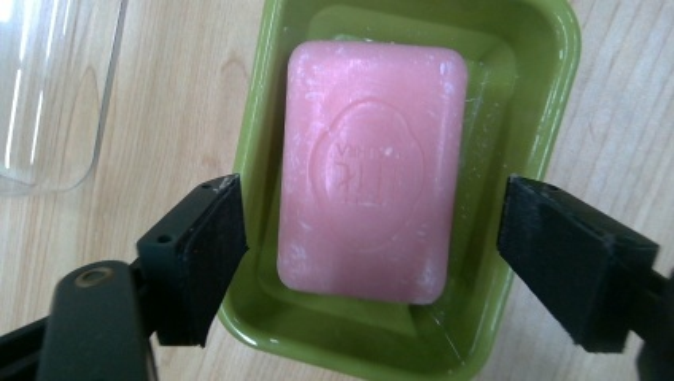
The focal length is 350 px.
The true length of the pink rectangular soap bar, not its pixel size, is 2.8 inches.
The width across the pink rectangular soap bar works out to 1.9 inches.
Going straight from the pink rectangular soap bar at [369, 170] to the green plastic dish at [549, 78] covers 2.2 inches.
